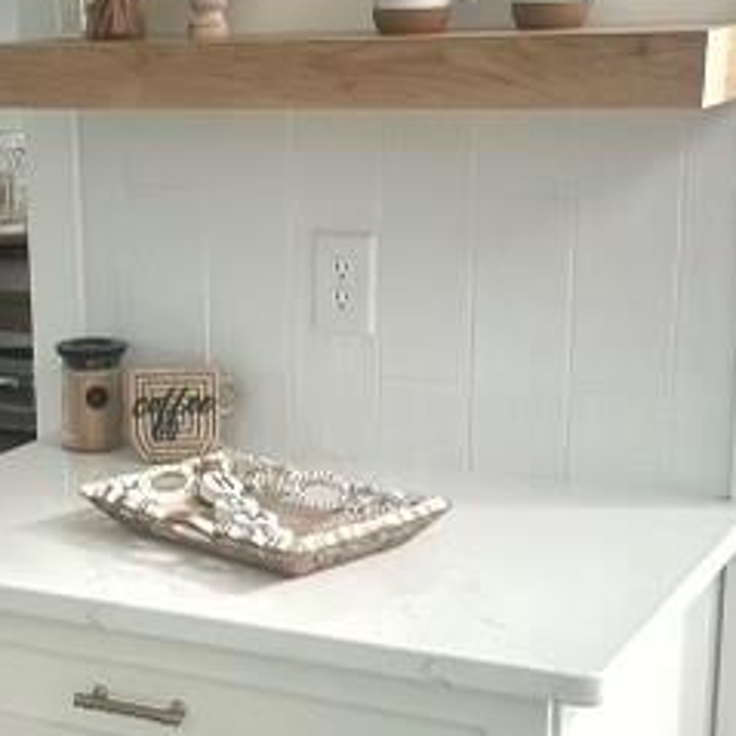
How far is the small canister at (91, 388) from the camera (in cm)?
207.8
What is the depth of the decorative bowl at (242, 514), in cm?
172.7
